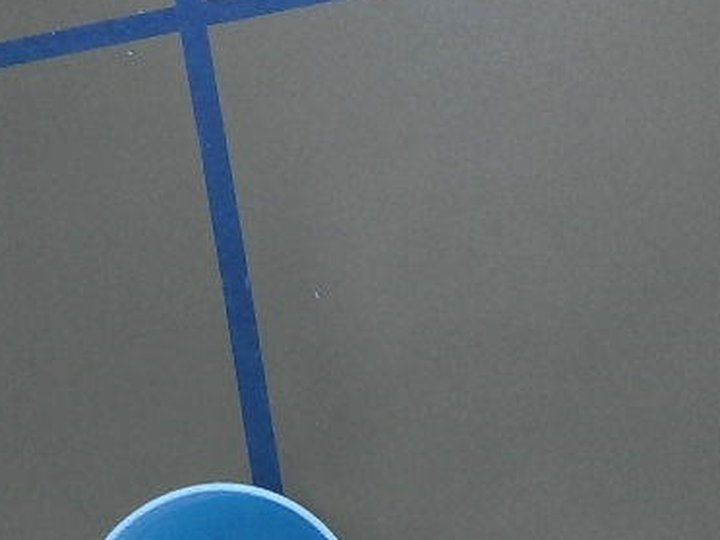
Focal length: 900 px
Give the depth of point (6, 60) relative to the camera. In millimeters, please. 330 mm, roughly.
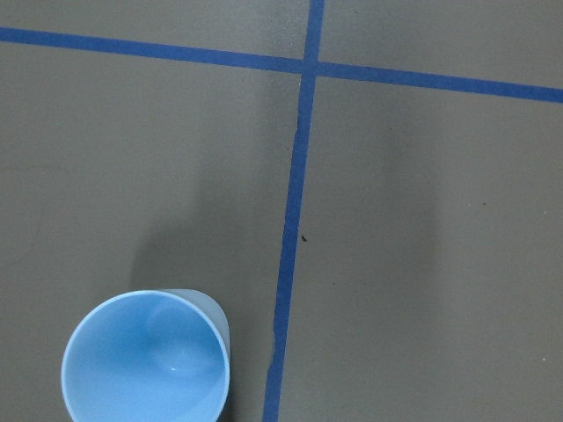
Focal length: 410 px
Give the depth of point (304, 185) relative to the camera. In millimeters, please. 277 mm, roughly.
